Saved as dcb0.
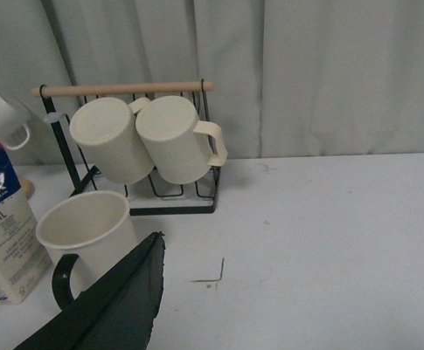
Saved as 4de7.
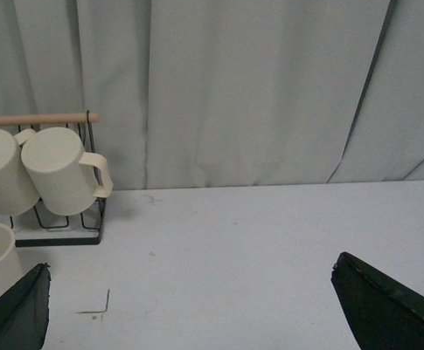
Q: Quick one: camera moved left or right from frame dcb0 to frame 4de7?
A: Right.
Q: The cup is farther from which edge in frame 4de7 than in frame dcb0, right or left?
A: Right.
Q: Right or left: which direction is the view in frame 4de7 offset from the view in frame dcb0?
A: Right.
